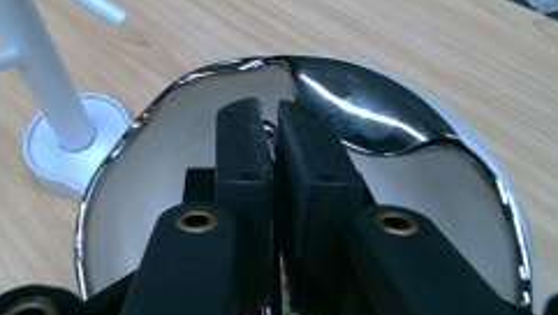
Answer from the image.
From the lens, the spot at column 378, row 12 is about 32.4 cm away.
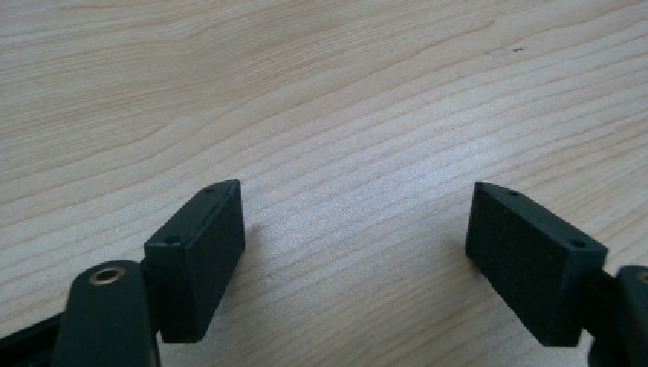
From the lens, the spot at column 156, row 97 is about 13.5 cm away.
